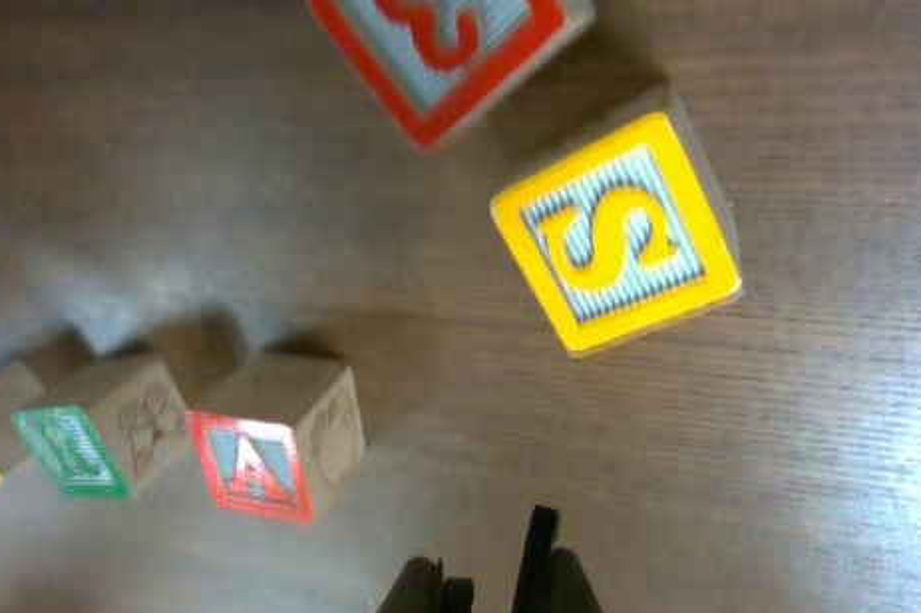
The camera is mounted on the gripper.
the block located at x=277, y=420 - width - 42 millimetres
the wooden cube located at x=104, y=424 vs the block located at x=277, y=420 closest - the block
